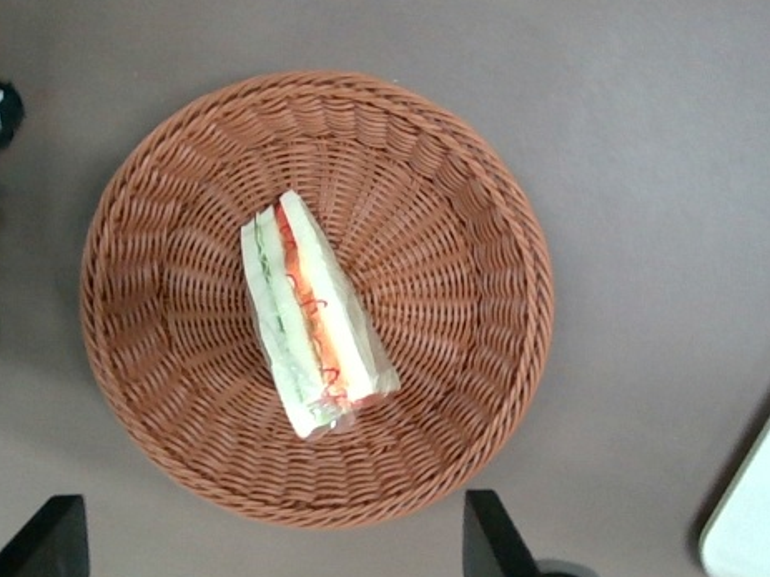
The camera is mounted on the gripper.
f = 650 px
Would you mind estimating how wide the basket is? Roughly is fine. -> Around 291 millimetres
